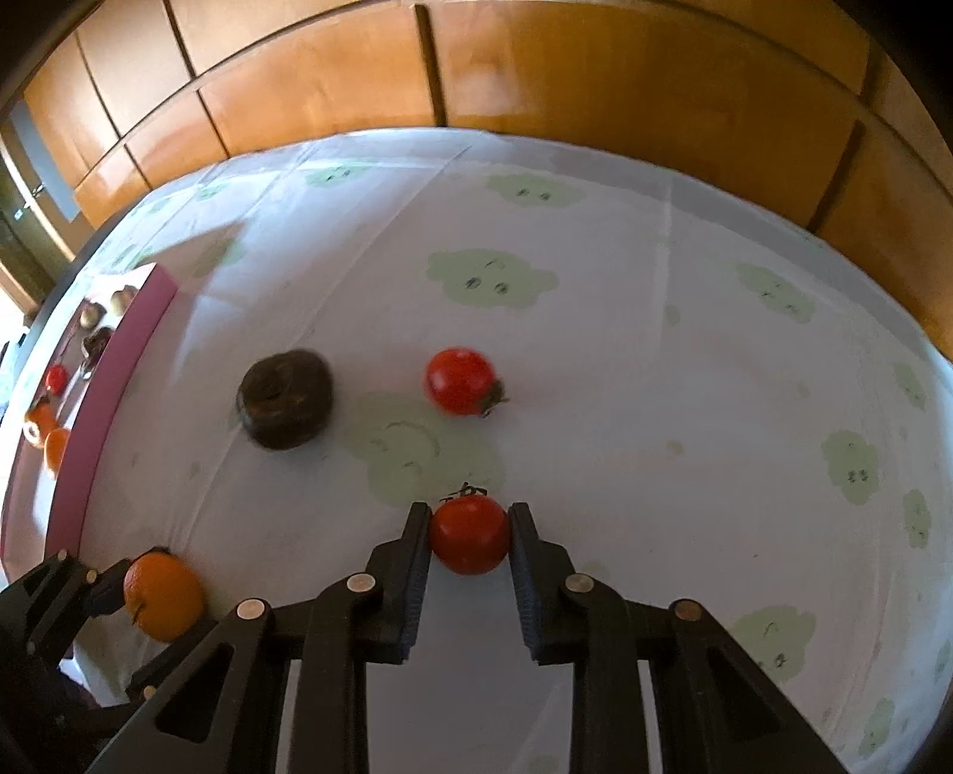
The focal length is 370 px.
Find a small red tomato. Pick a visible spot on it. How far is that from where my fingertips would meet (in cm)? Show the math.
Where the fingertips would meet: pixel (471, 516), depth ≈ 12.9 cm
Small red tomato: pixel (461, 383), depth ≈ 13.1 cm
Forward = object depth - fingertip depth = 13.1 - 12.9 = 0.2 cm
Right of the fingertips ≈ -0.4 cm
Down from the fingertips ≈ -4.8 cm
Straight-line distance = √(forward² + right² + down²) = √(0.2² + (-0.4)² + (-4.8)²) = 4.8 cm
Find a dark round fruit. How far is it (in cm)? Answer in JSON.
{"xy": [286, 393], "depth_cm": 13.1}
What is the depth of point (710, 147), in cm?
19.5
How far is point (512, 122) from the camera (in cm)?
25.8
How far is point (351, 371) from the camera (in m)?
0.159
